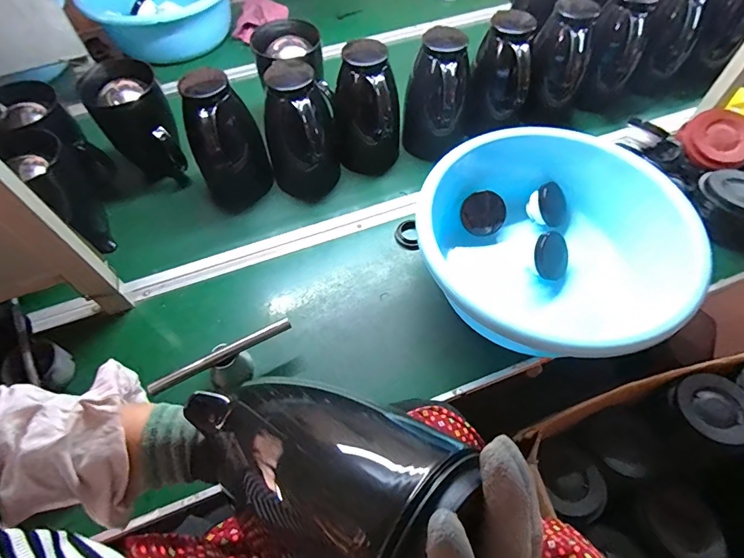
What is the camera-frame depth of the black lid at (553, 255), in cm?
67.3
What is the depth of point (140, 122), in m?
0.67
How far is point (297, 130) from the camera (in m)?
0.68
